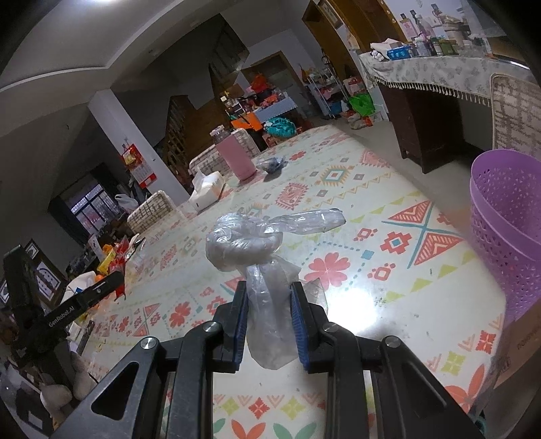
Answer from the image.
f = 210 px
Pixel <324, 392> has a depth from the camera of 0.128 m.
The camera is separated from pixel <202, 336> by 0.069 m.
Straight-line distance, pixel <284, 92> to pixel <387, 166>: 3.148 m.
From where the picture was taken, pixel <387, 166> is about 0.301 m away.
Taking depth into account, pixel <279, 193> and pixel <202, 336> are 0.391 m apart.
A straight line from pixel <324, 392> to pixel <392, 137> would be 2.545 m long.
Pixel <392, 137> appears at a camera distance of 1.872 m.
